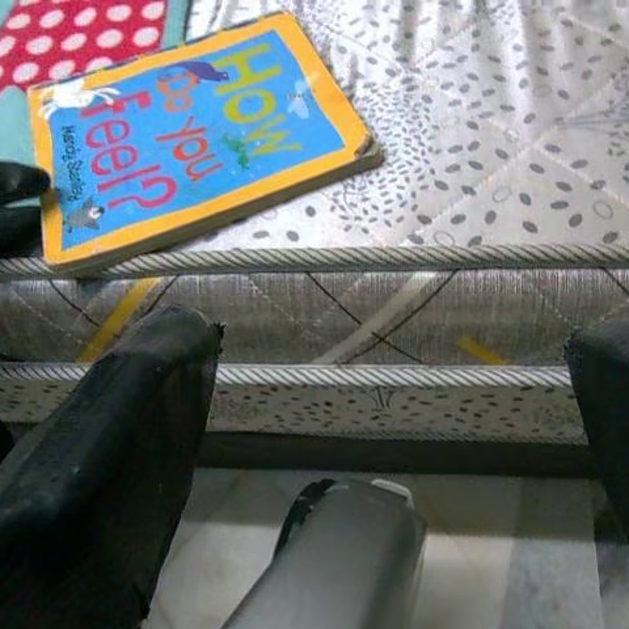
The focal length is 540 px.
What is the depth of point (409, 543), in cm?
28.8
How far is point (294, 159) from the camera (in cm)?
29.5
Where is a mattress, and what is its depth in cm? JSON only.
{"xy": [571, 180], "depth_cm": 27.1}
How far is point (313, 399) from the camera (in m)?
0.319
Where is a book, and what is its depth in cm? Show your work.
Location: (167, 144)
Endpoints: (53, 180), (342, 92)
Size in pixels = √((342 - 53)² + (180 - 92)²) = 302 px
True size ≈ 17.4 cm
Depth = focal length × true size / size in pixels = 540 × 17.4 / 302 = 31.1 cm
